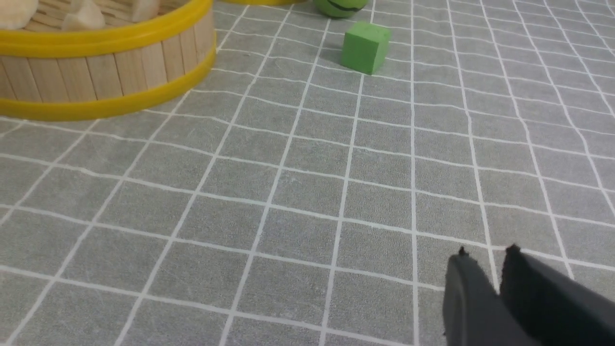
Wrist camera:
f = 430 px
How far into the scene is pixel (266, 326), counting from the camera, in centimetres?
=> 22.7 cm.
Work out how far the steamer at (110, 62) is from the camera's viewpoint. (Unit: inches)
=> Roughly 12.6 in from the viewpoint.
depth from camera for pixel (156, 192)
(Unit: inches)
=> Around 11.4 in.
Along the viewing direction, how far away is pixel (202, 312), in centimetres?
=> The camera is 22.9 cm from pixel (202, 312).
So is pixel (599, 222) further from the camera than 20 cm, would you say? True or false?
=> true
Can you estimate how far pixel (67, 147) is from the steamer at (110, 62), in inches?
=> Best guess: 2.7 in.
